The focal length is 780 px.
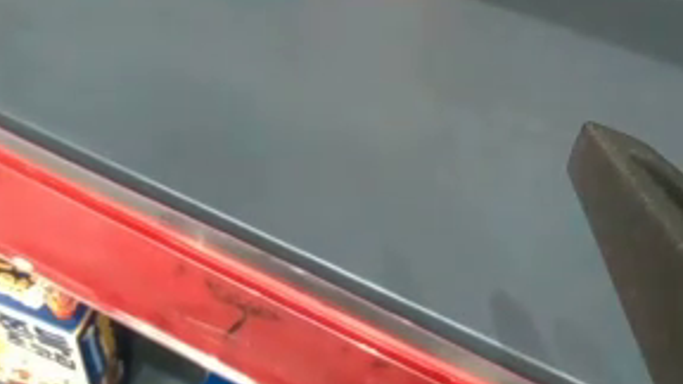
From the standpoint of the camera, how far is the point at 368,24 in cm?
32.7

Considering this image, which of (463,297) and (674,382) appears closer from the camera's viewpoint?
(674,382)

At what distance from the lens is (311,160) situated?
0.924 feet

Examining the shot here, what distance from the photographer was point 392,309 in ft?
0.839

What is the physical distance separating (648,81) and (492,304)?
136 millimetres

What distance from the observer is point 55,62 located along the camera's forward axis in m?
0.286

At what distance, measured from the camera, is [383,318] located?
250 millimetres

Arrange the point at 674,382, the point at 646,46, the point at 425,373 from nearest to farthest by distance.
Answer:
the point at 674,382 → the point at 425,373 → the point at 646,46

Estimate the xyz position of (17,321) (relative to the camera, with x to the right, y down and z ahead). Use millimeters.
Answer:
(-208, 83, 474)

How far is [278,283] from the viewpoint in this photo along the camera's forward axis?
0.256 meters

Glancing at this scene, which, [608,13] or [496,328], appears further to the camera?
[608,13]

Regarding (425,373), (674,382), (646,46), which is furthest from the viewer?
(646,46)

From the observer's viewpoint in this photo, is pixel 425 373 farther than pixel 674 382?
Yes

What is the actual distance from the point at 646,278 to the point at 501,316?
5.93 inches

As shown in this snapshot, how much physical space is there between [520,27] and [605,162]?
0.234 metres

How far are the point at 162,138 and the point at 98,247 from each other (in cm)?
4.7

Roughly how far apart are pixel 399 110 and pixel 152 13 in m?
0.108

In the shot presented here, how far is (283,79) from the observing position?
30.1 cm

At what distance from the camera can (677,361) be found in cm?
10.5

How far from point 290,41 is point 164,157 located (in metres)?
0.078

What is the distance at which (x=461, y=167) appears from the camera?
0.293 m

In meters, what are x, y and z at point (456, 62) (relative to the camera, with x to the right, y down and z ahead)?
(0.045, -0.053, 0.324)

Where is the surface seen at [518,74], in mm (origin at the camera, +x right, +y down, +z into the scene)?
(70, -48, 327)
